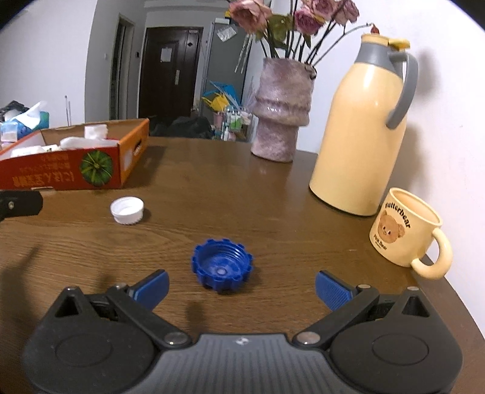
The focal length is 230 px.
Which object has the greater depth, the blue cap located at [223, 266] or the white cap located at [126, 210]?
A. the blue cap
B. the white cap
B.
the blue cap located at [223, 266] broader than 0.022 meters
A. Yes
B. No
A.
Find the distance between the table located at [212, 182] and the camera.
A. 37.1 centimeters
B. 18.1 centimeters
A.
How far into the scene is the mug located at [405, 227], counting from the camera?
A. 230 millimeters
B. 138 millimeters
A.
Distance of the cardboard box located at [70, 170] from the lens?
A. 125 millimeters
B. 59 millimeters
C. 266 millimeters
C.
